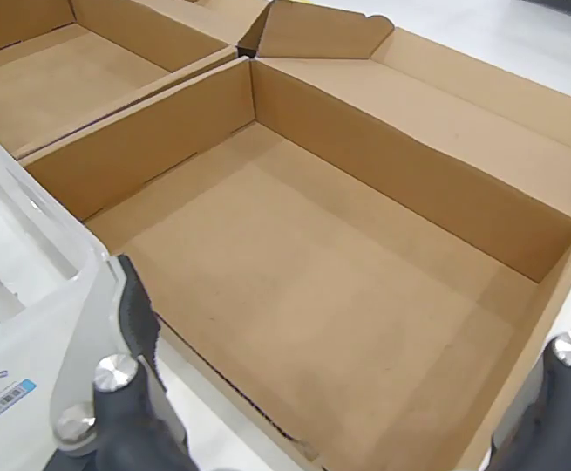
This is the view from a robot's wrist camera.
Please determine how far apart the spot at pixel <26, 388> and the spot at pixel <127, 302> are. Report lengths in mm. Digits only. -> 162
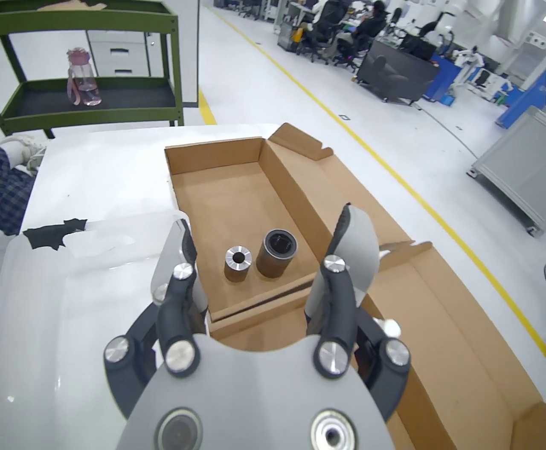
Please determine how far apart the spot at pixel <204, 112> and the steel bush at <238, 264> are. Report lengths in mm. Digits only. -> 1823
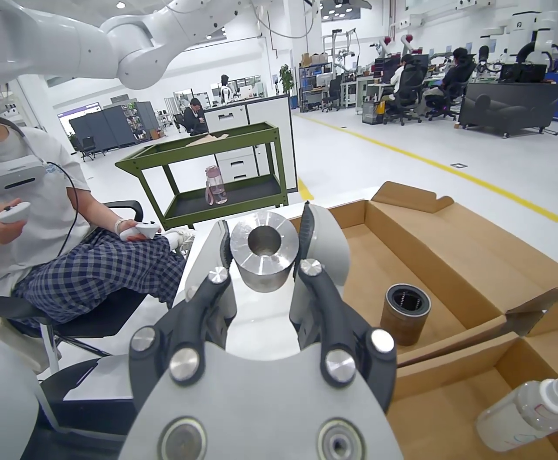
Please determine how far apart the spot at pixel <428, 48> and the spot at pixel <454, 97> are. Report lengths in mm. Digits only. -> 2834
